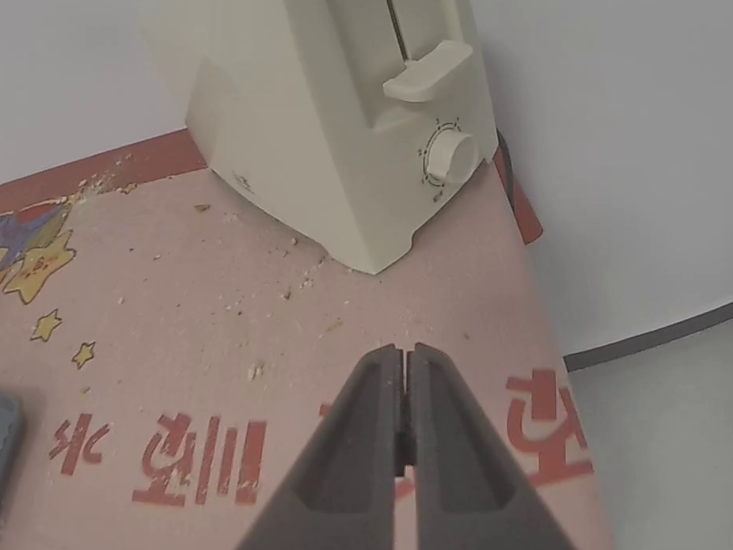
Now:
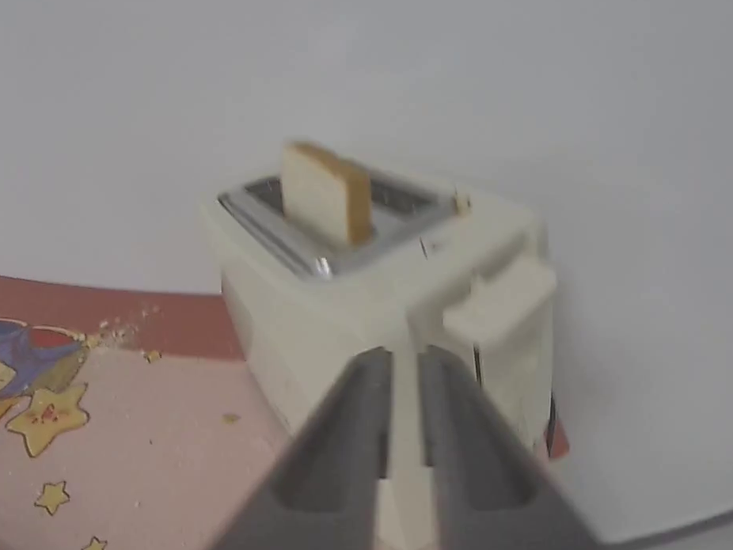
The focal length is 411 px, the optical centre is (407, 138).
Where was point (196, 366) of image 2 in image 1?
[169, 183]
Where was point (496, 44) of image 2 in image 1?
out of view
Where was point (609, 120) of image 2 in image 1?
out of view
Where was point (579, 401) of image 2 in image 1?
[544, 184]
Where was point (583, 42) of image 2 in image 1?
out of view
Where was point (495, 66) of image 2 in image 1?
out of view
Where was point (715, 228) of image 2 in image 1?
out of view
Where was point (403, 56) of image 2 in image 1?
out of view
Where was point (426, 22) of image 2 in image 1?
out of view
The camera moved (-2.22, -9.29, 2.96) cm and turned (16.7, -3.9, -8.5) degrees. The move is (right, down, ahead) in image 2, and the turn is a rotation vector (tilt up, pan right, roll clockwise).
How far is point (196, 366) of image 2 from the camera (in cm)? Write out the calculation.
Match in image 1: (169, 183)
Lens distortion: too large to triangulate
Depth ~ 31.3 cm
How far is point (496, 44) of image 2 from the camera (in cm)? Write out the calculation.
Match in image 1: out of view, so can't triangulate
Depth ~ 32.1 cm
